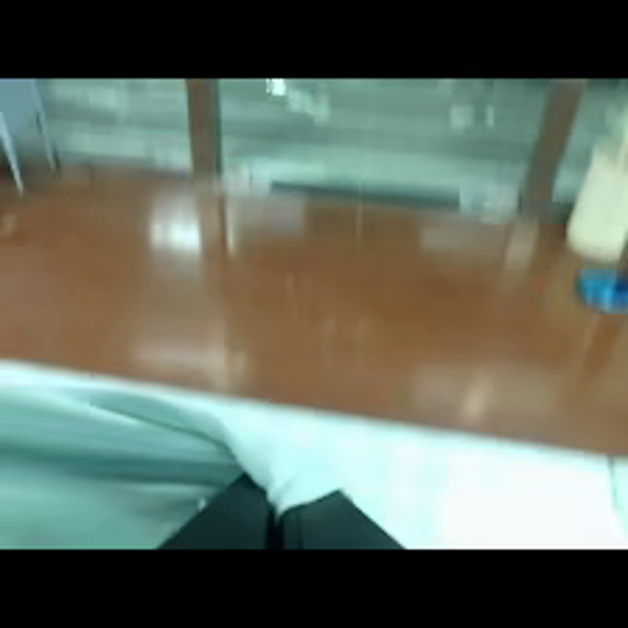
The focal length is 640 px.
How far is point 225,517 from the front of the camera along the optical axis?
0.146 meters

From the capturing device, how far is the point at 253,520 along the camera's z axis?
0.479 feet

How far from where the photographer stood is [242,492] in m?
0.163
